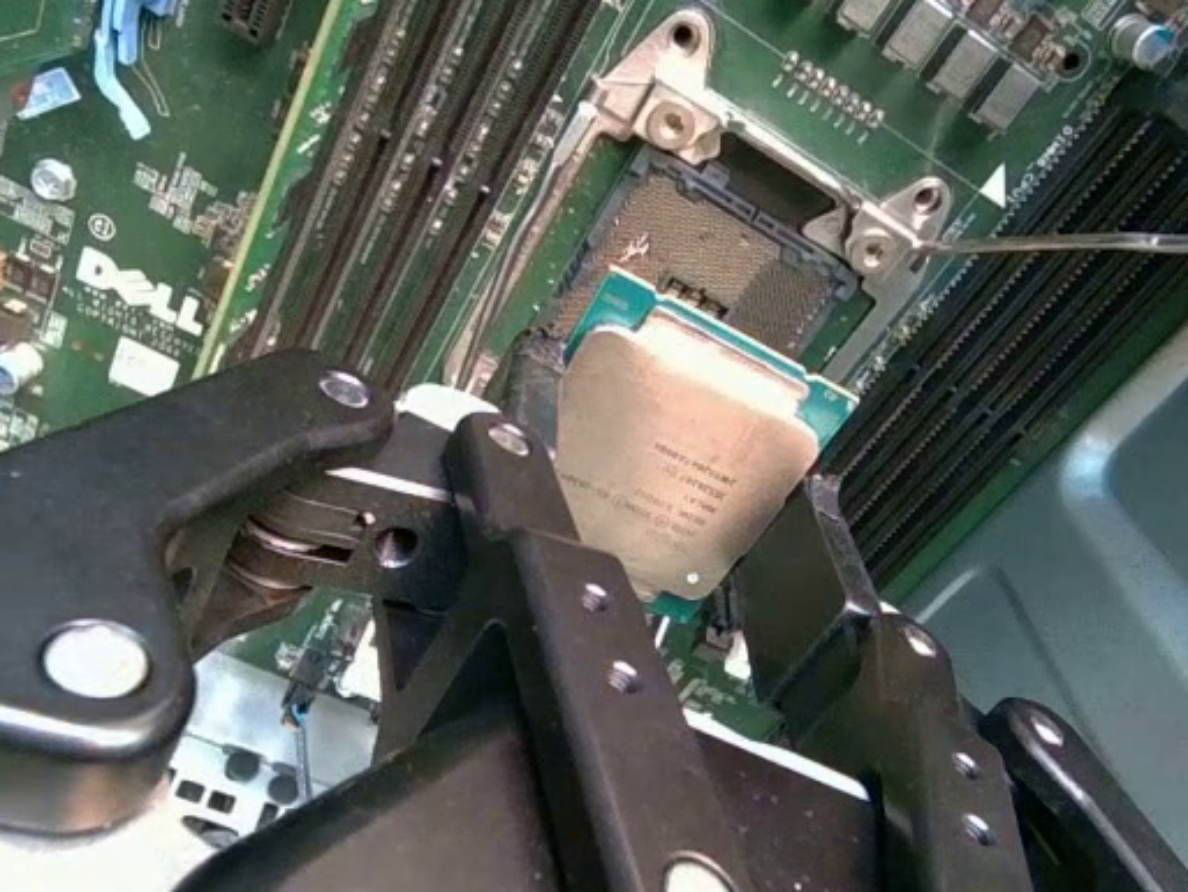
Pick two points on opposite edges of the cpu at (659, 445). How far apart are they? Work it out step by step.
Physical span: about 4.2 cm
Edge pixels: (560, 390), (778, 511)
Apparent span = sqrt((778 - 560)^2 + (511 - 390)^2) = 249 px
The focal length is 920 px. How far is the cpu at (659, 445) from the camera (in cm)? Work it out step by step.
Depth = focal length * physical span / apparent span = 920 * 4.2 / 249 = 15.5 cm
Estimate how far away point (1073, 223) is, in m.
0.176
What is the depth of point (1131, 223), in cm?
17.8
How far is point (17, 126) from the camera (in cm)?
17.2
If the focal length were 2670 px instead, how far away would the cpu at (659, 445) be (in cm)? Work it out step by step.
Depth = focal length * physical span / apparent span = 2670 * 4.2 / 249 = 45.0 cm
